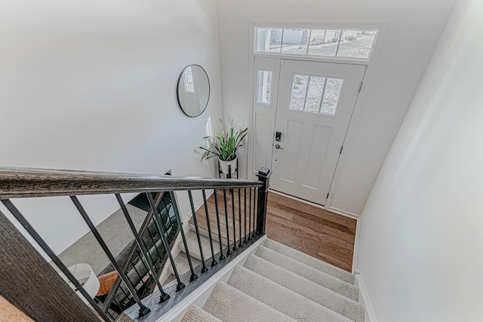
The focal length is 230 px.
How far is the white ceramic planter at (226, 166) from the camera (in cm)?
355.5
